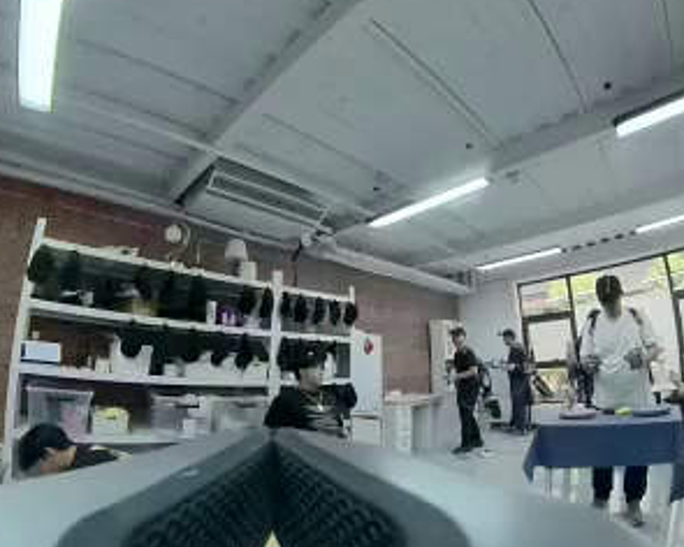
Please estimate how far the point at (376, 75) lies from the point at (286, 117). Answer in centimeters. 76.8 cm.
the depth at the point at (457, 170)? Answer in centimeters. 336.2 cm.
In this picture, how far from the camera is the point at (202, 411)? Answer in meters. 2.361 m.
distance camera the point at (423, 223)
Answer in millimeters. 4588 mm.
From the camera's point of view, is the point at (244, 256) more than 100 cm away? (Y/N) Y.
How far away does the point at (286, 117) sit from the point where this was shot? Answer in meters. 2.523 m.
